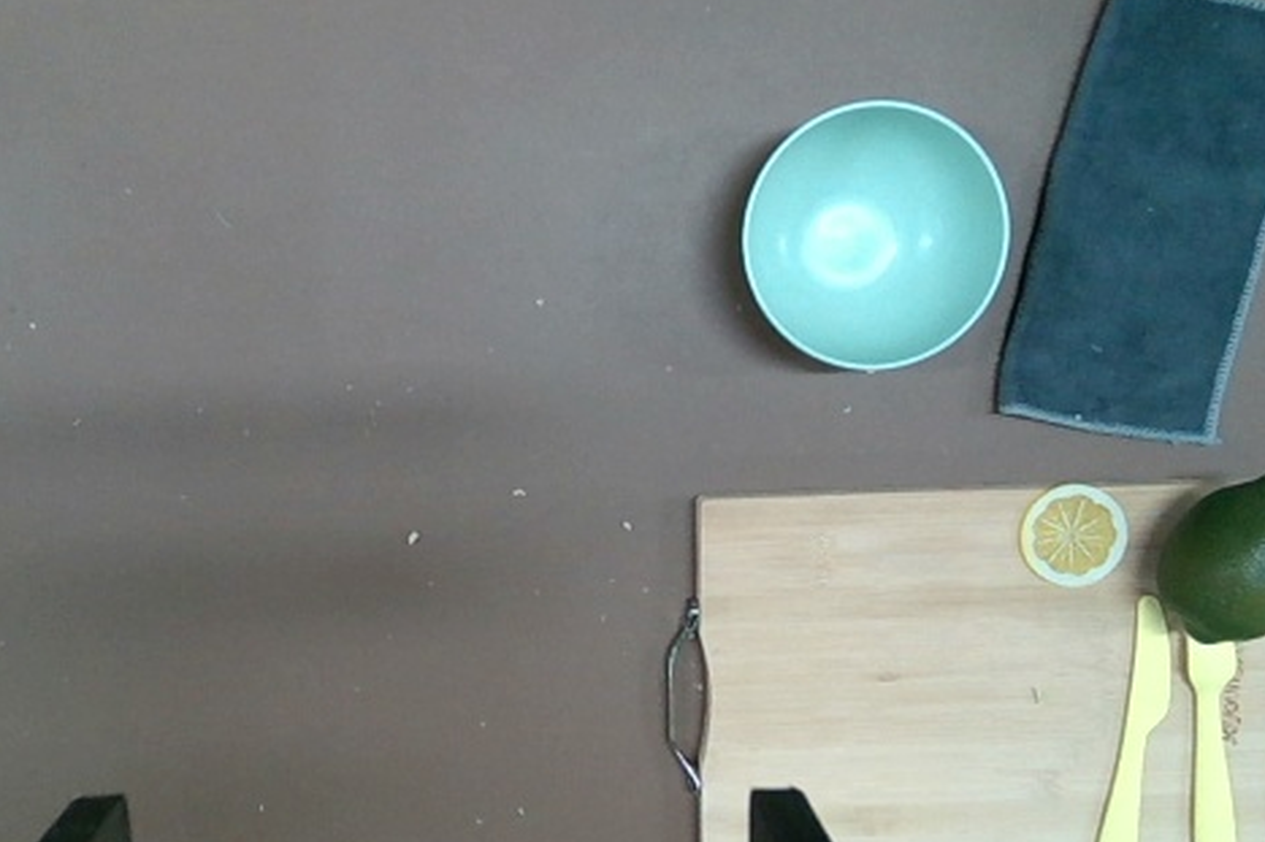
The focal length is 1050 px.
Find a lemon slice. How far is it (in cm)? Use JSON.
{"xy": [1076, 529], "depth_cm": 57.7}
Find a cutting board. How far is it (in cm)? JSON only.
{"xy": [900, 678], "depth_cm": 59.4}
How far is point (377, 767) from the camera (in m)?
0.621
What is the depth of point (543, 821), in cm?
62.3
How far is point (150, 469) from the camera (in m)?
0.601
